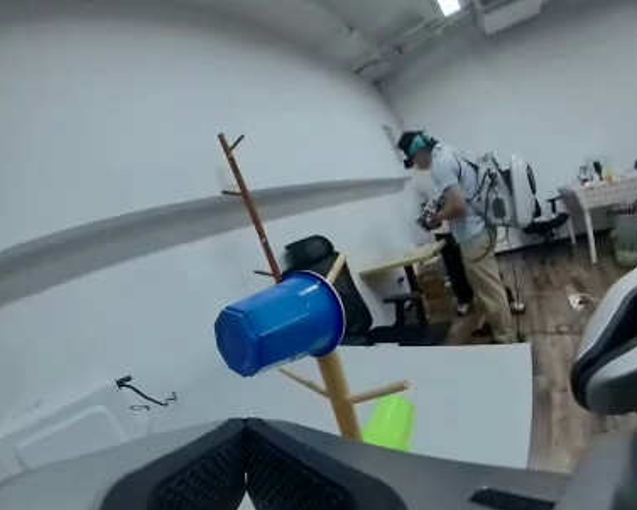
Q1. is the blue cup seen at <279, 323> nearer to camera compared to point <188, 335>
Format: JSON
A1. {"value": true}

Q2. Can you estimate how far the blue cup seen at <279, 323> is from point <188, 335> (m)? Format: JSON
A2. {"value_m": 1.025}

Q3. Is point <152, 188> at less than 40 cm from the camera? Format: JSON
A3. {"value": false}

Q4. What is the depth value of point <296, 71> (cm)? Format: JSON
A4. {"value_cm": 215.9}

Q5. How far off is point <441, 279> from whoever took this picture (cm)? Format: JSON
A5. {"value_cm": 303.0}

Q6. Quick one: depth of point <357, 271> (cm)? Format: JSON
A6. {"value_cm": 214.3}

